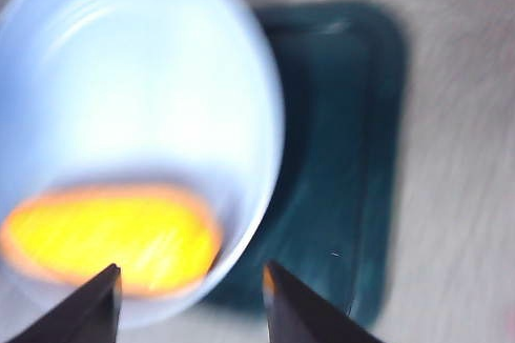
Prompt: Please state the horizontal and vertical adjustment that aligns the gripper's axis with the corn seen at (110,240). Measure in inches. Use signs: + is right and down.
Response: (-1.5, 1.7)

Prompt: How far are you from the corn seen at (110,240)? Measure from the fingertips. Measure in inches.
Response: 4.4

